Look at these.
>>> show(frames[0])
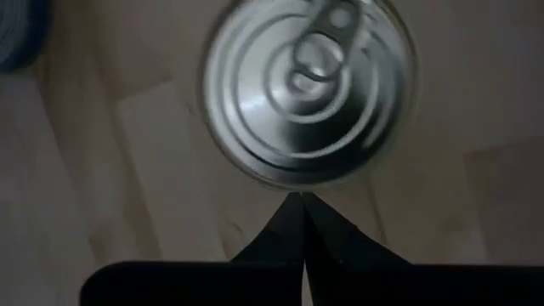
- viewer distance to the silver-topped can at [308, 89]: 0.147 m
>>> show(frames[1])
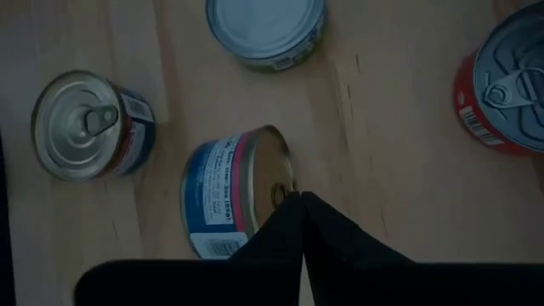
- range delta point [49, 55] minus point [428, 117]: 0.086 m
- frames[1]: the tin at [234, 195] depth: 0.147 m
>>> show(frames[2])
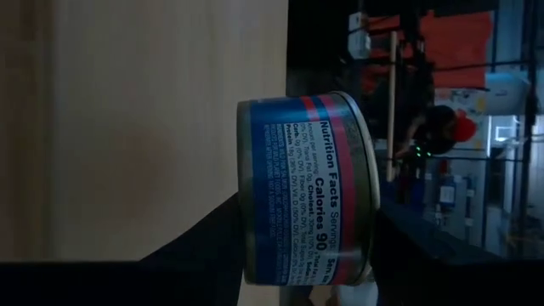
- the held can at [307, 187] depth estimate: 0.088 m
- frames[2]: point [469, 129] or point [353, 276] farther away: point [469, 129]
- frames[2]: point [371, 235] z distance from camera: 0.088 m
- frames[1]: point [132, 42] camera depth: 0.250 m
